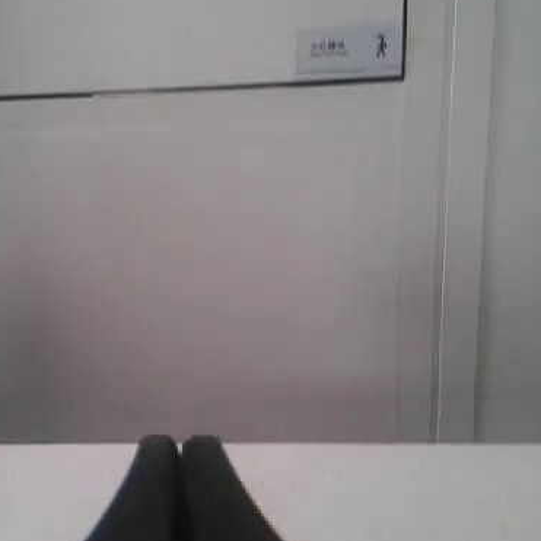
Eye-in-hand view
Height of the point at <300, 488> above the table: 0.000m
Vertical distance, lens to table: 0.299m
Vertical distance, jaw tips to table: 0.245m
